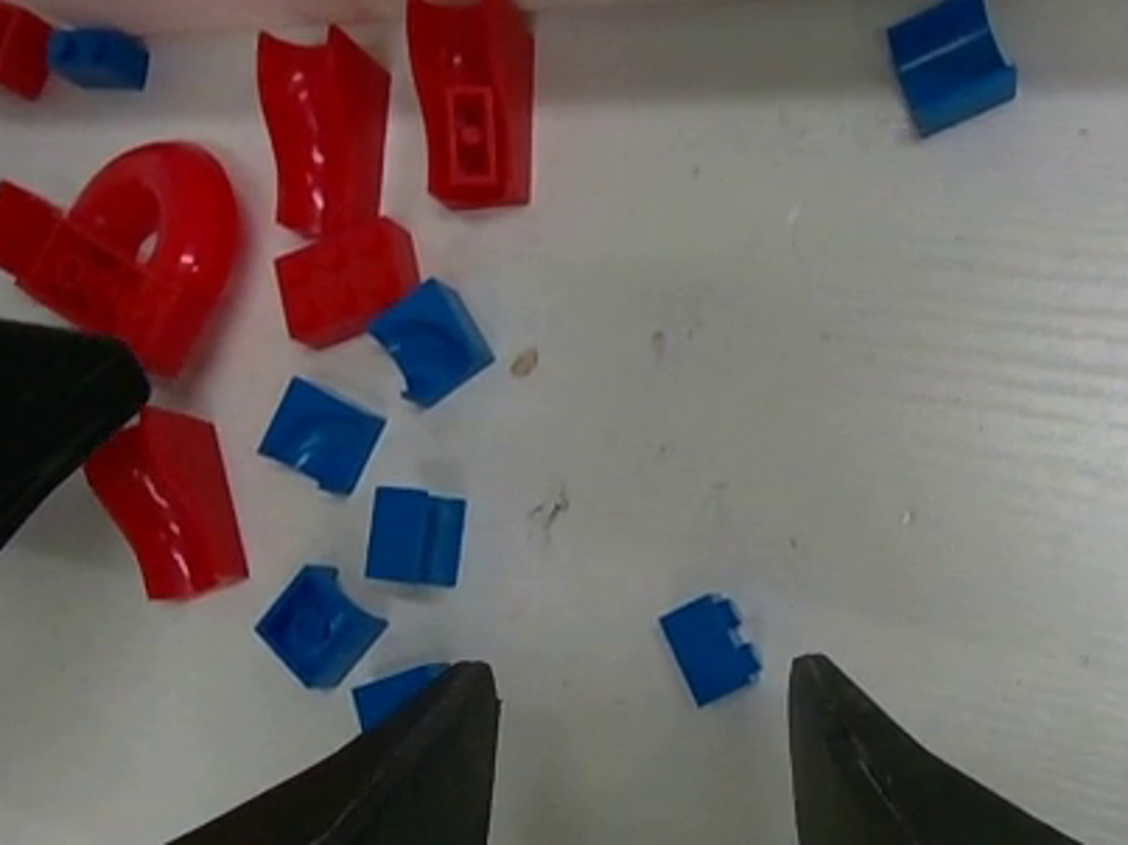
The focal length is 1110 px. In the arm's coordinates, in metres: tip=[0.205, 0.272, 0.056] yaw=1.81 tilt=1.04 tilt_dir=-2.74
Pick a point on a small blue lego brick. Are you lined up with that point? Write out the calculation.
Small blue lego brick: at (703, 630)
Where the gripper would land if lowered straight down: (698, 684)
Error right in the picture ≈ 0.001 m
Error up in the picture ≈ 0.008 m
Picture right, in the arm's axes = (cos(yaw), sin(yaw)) = (cos(1.81), sin(1.81)) = (-0.237, 0.972)
Picture up, in the arm's axes = (-sin(yaw), cos(yaw)) = (-0.972, -0.237)
Move = error right * picture right + error up * picture up = 0.001 * (-0.237, 0.972) + 0.008 * (-0.972, -0.237) = (-0.008, -0.001) m
New position = tip + move = (0.205, 0.272) + (-0.008, -0.001) = (0.197, 0.271) m
Distance to move = sqrt((-0.008)^2 + (-0.001)^2) = 0.008 m
Lined up (within 0.02 m)? 0.008 < 0.02, so yes
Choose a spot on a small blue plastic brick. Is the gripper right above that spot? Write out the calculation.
Small blue plastic brick: at (958, 76)
Where the gripper would land if lowered straight down: (698, 684)
Error right in the picture ≈ 0.046 m
Error up in the picture ≈ 0.094 m
Picture right, in the arm's axes = (cos(yaw), sin(yaw)) = (cos(1.81), sin(1.81)) = (-0.237, 0.972)
Picture up, in the arm's axes = (-sin(yaw), cos(yaw)) = (-0.972, -0.237)
Move = error right * picture right + error up * picture up = 0.046 * (-0.237, 0.972) + 0.094 * (-0.972, -0.237) = (-0.102, 0.022) m
New position = tip + move = (0.205, 0.272) + (-0.102, 0.022) = (0.103, 0.294) m
Distance to move = sqrt((-0.102)^2 + 0.022^2) = 0.104 m
Lined up (within 0.02 m)? 0.104 >= 0.02, so no
